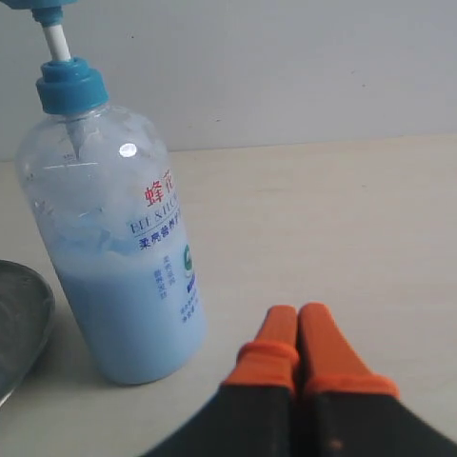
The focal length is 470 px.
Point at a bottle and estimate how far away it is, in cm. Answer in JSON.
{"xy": [97, 176], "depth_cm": 26.5}
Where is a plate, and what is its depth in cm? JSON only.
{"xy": [21, 299], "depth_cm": 43.4}
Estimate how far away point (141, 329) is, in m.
0.318
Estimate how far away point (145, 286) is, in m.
0.303
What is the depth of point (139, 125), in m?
0.287
